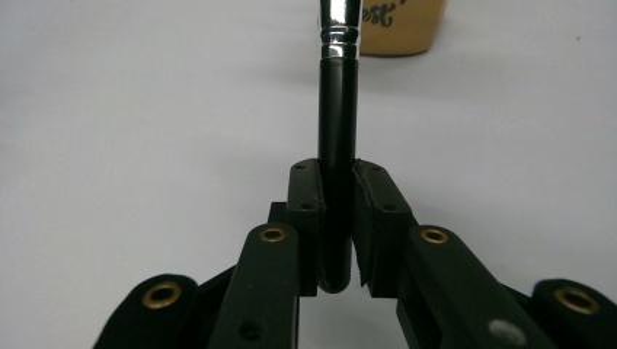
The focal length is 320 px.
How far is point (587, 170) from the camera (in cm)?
13.7
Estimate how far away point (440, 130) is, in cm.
16.5
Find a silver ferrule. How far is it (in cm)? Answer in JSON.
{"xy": [335, 32], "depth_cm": 8.1}
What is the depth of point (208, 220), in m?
0.162
